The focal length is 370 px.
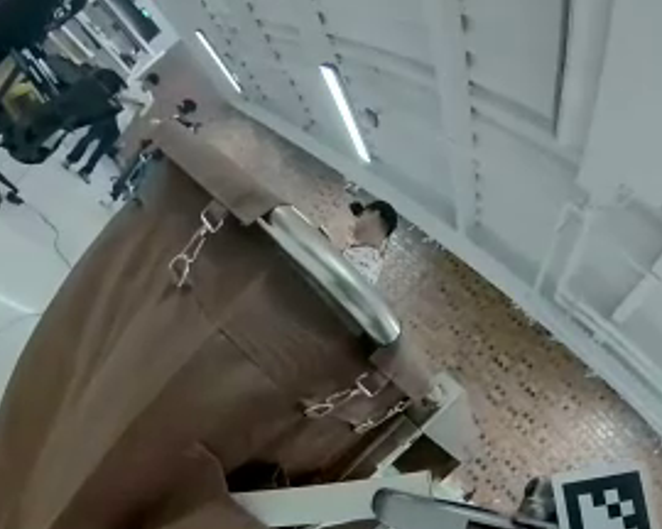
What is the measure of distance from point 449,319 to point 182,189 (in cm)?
334.9

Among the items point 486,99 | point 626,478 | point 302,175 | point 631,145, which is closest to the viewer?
point 626,478

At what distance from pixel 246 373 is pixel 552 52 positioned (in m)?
2.443

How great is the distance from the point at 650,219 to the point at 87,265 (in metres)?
2.742

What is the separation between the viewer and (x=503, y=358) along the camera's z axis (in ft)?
10.070

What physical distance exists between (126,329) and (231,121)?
503.4cm

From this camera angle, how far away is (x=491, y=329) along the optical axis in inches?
127.03

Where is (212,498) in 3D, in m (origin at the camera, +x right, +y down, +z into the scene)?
(-0.095, 0.172, 0.237)

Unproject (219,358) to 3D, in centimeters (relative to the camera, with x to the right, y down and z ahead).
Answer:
(-7.6, 6.1, 24.0)

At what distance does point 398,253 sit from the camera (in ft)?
12.602

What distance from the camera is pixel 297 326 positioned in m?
0.249

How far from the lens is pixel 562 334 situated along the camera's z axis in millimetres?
2993

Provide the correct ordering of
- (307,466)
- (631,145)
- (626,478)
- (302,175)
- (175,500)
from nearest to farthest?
(626,478) → (175,500) → (307,466) → (631,145) → (302,175)

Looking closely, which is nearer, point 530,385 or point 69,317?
point 69,317

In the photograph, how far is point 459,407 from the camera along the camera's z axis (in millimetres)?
472

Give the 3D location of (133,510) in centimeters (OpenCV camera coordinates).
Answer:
(-16.1, 18.3, 23.0)

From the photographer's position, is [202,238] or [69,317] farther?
[69,317]

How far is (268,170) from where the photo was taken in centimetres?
460.3

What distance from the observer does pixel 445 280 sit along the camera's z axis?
3568 millimetres

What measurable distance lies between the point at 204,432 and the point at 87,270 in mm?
265

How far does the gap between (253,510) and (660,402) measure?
12.460 ft

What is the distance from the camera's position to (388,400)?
0.327 metres

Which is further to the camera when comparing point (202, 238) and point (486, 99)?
point (486, 99)
